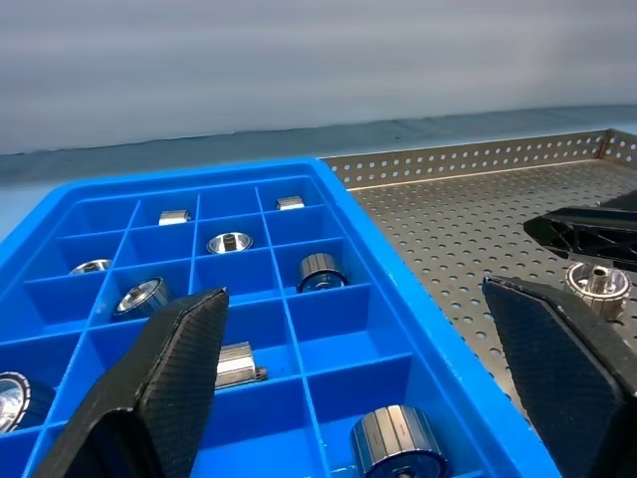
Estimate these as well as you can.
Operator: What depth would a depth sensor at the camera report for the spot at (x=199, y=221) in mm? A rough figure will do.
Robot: Looking through the camera, the spot at (x=199, y=221) is about 292mm away.
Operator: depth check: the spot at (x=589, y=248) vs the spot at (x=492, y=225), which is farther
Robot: Of the spot at (x=589, y=248) and the spot at (x=492, y=225), the one sitting further away is the spot at (x=492, y=225).
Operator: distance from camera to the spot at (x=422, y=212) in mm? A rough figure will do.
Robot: The z-distance from the camera to the spot at (x=422, y=212) is 392mm.
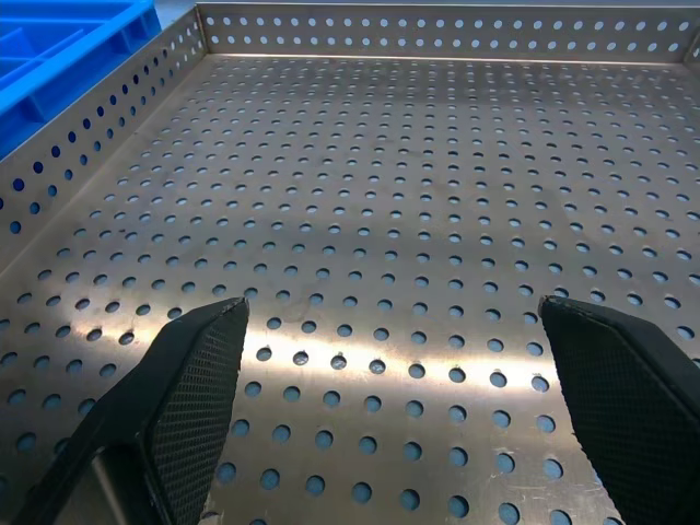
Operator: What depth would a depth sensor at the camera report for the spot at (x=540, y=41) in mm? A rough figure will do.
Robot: Looking through the camera, the spot at (x=540, y=41) is about 380mm away.
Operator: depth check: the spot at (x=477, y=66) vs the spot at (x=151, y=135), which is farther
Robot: Of the spot at (x=477, y=66) and the spot at (x=151, y=135), the one sitting further away is the spot at (x=477, y=66).
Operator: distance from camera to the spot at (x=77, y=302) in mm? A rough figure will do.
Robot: The z-distance from the camera to the spot at (x=77, y=302) is 213mm.
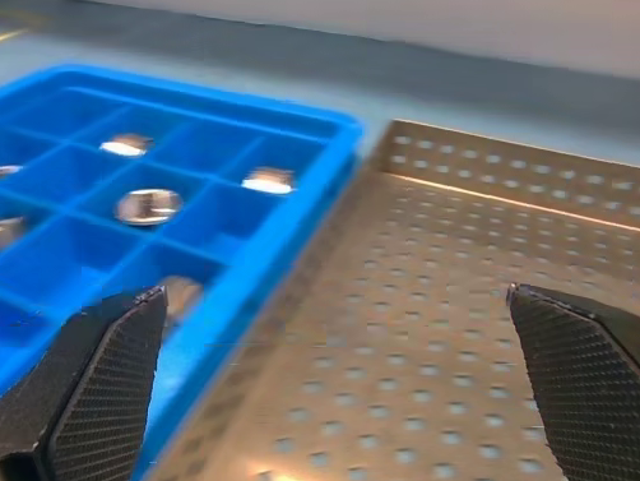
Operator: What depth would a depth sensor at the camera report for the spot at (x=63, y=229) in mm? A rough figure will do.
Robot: Looking through the camera, the spot at (x=63, y=229) is about 241mm away.
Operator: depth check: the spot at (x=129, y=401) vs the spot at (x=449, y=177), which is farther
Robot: Of the spot at (x=129, y=401) and the spot at (x=449, y=177), the one sitting further away is the spot at (x=449, y=177).
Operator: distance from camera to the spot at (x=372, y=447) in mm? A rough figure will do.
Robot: The z-distance from the camera to the spot at (x=372, y=447) is 205mm.
